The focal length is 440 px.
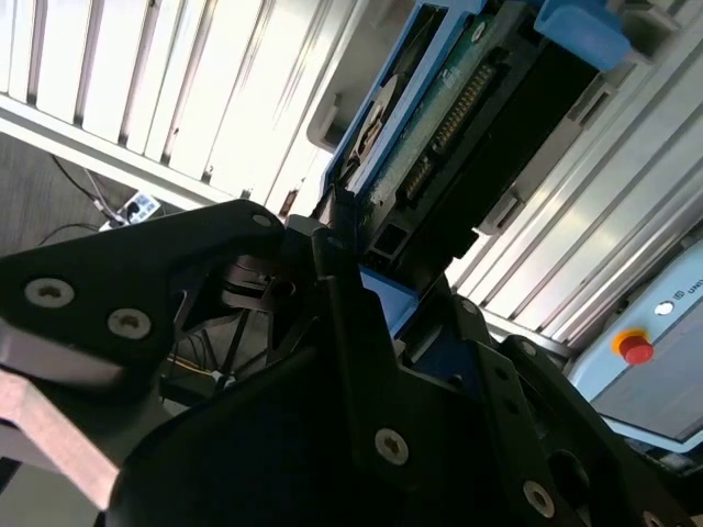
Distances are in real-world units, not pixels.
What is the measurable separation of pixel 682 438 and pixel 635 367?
165mm

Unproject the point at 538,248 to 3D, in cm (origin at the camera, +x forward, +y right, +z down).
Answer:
(44.6, 19.4, -1.3)

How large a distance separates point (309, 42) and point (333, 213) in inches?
10.44

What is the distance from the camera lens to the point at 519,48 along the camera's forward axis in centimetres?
10.1

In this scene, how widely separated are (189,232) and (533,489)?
8.1cm

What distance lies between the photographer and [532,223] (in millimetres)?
432

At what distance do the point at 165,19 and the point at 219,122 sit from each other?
8.7 cm

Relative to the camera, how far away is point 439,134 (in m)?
0.12

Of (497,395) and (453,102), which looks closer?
(497,395)

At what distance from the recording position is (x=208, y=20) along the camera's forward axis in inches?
13.56

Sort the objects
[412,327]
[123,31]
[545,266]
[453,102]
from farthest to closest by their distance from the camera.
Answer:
[545,266], [123,31], [412,327], [453,102]

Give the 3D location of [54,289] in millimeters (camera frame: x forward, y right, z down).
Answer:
(68, -46, 4)

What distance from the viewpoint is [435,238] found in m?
0.12

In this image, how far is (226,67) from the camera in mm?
362

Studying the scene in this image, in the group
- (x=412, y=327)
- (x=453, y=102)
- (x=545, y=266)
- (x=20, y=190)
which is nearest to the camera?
(x=453, y=102)

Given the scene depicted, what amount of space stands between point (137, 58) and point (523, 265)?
1.347 ft

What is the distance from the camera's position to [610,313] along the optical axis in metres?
0.48

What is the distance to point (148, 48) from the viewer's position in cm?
35.7

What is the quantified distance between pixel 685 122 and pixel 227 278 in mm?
440

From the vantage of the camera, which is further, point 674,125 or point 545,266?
point 545,266

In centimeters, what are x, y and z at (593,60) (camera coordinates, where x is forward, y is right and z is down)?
(9.6, 5.4, -4.5)

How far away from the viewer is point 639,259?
0.45 meters

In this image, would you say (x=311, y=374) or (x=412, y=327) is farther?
(x=412, y=327)
